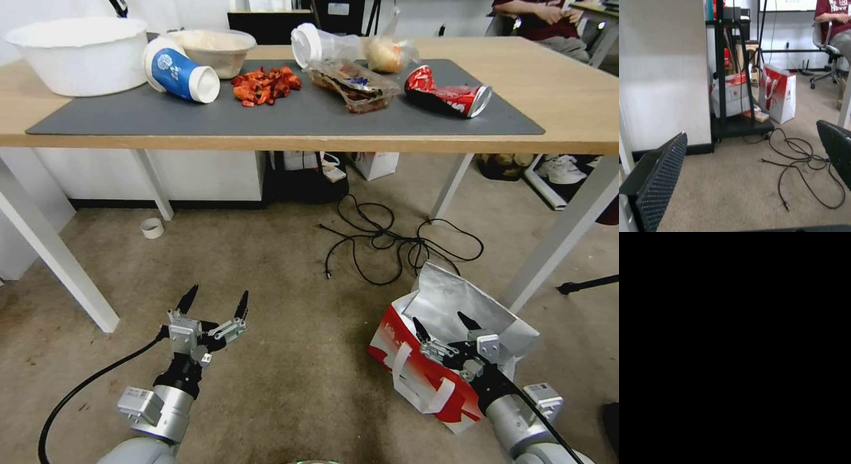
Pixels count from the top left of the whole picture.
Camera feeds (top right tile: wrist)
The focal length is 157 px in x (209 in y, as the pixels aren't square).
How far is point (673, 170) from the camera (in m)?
0.094
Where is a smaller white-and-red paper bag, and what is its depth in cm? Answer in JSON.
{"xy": [780, 94], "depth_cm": 120.1}
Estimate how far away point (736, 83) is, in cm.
107.2
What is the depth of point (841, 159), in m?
0.091
